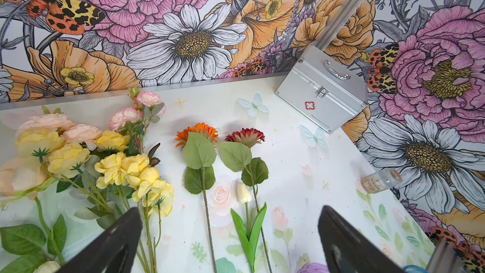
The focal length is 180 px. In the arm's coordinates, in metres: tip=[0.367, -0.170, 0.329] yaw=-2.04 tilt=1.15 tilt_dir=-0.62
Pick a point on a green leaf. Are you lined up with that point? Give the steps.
Green leaf: at (23, 238)
Spot straight below the gripper: (175, 251)
Error right in the picture ≈ -0.228 m
Error up in the picture ≈ 0.010 m
Picture right, in the arm's axes = (cos(yaw), sin(yaw)) = (cos(-2.04), sin(-2.04)) = (-0.452, -0.892)
Picture up, in the arm's axes = (-sin(yaw), cos(yaw)) = (0.892, -0.452)
Move = error right · picture right + error up · picture up = -0.228 · (-0.452, -0.892) + 0.010 · (0.892, -0.452) = (0.112, 0.199) m
New position = tip + move = (0.367, -0.170) + (0.112, 0.199) = (0.479, 0.029) m
Distance to move = √(0.112² + 0.199²) = 0.228 m
Lined up (within 0.02 m)? 0.228 ≥ 0.02, so no
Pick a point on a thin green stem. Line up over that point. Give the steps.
Thin green stem: at (39, 206)
Spot straight below the gripper: (175, 251)
Error right in the picture ≈ -0.232 m
Error up in the picture ≈ 0.053 m
Picture right, in the arm's axes = (cos(yaw), sin(yaw)) = (cos(-2.04), sin(-2.04)) = (-0.452, -0.892)
Picture up, in the arm's axes = (-sin(yaw), cos(yaw)) = (0.892, -0.452)
Move = error right · picture right + error up · picture up = -0.232 · (-0.452, -0.892) + 0.053 · (0.892, -0.452) = (0.152, 0.183) m
New position = tip + move = (0.367, -0.170) + (0.152, 0.183) = (0.519, 0.013) m
Distance to move = √(0.152² + 0.183²) = 0.238 m
Lined up before moving (within 0.02 m)? 0.238 ≥ 0.02, so no
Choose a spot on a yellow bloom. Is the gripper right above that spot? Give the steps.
Yellow bloom: at (71, 155)
Spot straight below the gripper: (175, 251)
Error right in the picture ≈ -0.198 m
Error up in the picture ≈ 0.116 m
Picture right, in the arm's axes = (cos(yaw), sin(yaw)) = (cos(-2.04), sin(-2.04)) = (-0.452, -0.892)
Picture up, in the arm's axes = (-sin(yaw), cos(yaw)) = (0.892, -0.452)
Move = error right · picture right + error up · picture up = -0.198 · (-0.452, -0.892) + 0.116 · (0.892, -0.452) = (0.193, 0.124) m
New position = tip + move = (0.367, -0.170) + (0.193, 0.124) = (0.560, -0.046) m
Distance to move = √(0.193² + 0.124²) = 0.229 m
Lined up (within 0.02 m)? 0.229 ≥ 0.02, so no
